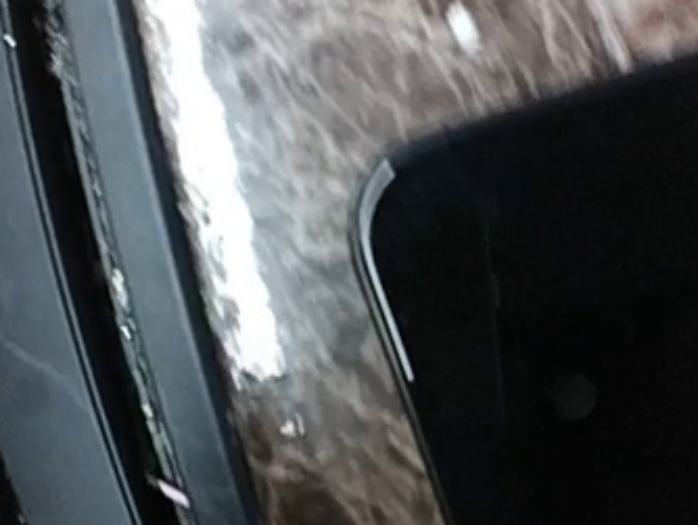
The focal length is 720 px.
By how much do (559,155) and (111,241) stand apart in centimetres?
6.0

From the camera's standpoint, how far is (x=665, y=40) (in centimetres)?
8.5

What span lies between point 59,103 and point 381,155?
0.05 metres

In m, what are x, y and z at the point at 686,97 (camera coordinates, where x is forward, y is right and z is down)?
(0.085, 0.044, -0.022)

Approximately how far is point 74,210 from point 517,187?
0.06 metres

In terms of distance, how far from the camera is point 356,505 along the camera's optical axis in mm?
96

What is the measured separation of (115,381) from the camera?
0.322 ft

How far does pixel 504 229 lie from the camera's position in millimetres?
90

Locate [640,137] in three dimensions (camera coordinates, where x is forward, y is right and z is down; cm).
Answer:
(8.7, 3.8, -1.7)

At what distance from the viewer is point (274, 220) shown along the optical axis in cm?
9.2

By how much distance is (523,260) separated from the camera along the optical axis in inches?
3.54

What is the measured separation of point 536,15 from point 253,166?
4.1 centimetres

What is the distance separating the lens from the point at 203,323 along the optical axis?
0.10 metres

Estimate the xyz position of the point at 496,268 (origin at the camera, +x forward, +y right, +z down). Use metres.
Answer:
(0.090, 0.019, 0.001)

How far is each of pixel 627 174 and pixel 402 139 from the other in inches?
1.16

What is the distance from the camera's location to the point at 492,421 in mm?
93

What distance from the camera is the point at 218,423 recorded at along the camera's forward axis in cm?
9.7
